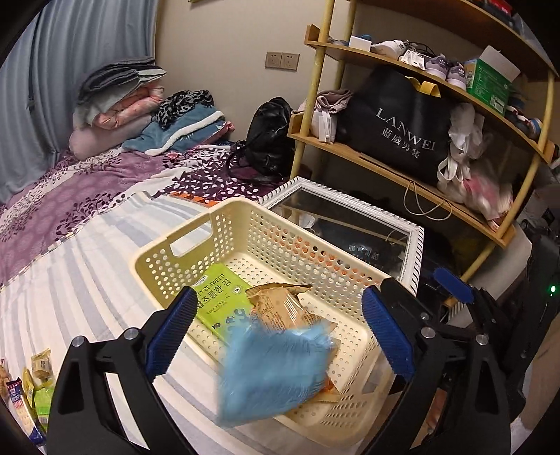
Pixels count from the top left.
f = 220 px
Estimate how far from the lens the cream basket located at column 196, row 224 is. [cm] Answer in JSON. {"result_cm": 27.1}
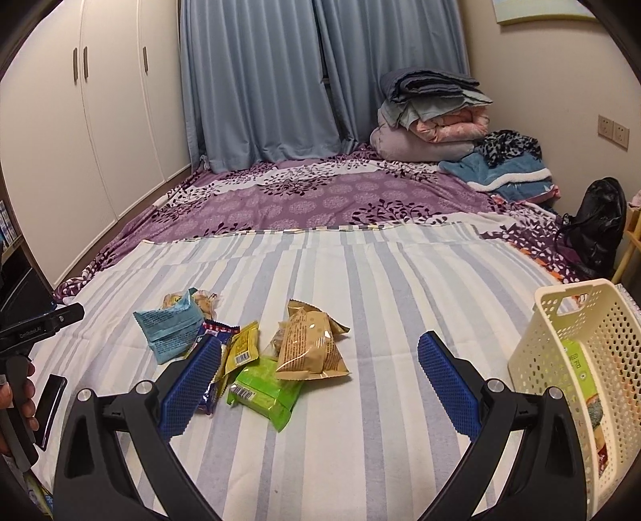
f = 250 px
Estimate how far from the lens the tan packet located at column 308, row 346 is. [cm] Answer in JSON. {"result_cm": 24.0}
